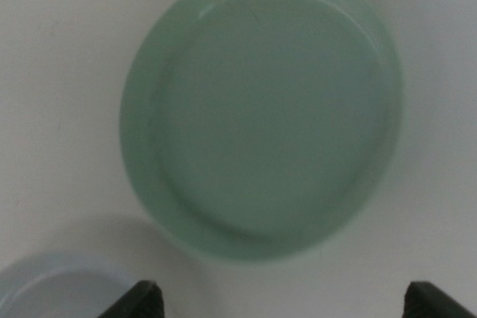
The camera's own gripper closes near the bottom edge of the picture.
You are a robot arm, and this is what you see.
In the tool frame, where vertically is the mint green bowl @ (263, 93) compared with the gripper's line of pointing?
up 0.015 metres

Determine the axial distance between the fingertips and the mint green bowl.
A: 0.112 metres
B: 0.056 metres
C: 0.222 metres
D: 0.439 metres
C

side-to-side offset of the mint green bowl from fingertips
left 0.004 metres

